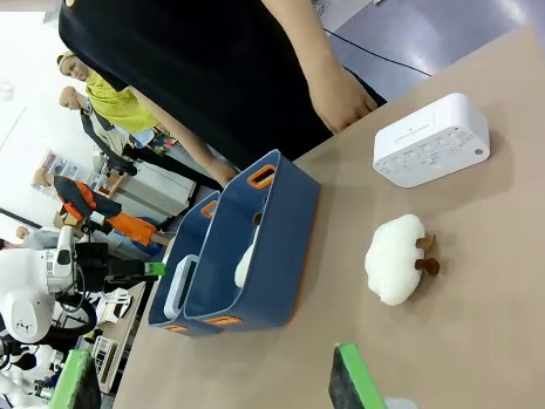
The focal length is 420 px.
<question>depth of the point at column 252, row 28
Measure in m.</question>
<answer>0.734 m</answer>
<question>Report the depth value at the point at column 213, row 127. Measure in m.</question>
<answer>0.871 m</answer>
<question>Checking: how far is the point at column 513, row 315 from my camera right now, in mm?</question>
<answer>320 mm</answer>
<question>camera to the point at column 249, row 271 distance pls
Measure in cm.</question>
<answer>55.5 cm</answer>
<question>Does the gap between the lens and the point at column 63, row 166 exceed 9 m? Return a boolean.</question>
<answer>false</answer>
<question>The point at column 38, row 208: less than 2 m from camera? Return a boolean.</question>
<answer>false</answer>
